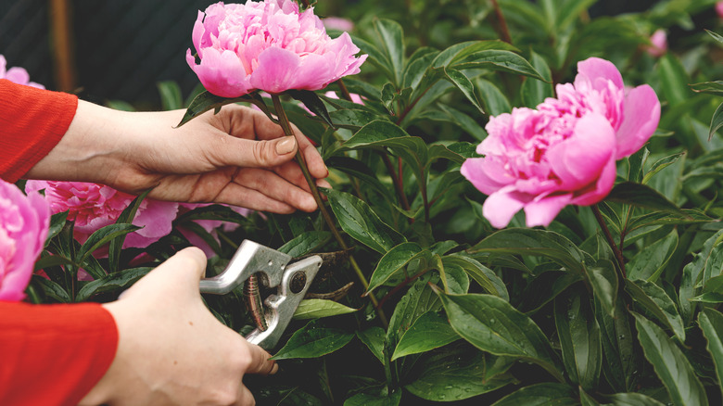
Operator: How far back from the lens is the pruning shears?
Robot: Roughly 605 mm.
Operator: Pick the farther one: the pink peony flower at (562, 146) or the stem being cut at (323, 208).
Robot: It's the stem being cut.
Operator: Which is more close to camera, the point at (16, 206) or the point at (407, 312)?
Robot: The point at (16, 206) is closer to the camera.
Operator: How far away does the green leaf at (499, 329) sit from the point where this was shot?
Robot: About 524 mm from the camera.
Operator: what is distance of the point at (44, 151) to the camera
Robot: 670 mm or so.
